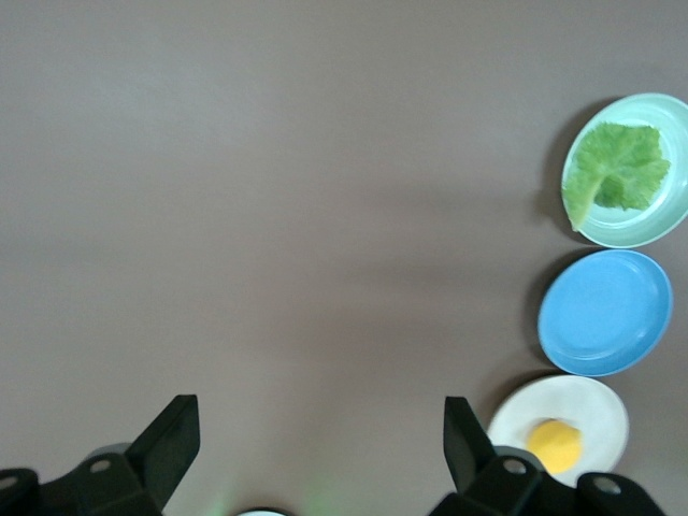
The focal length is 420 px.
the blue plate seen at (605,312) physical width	201 millimetres
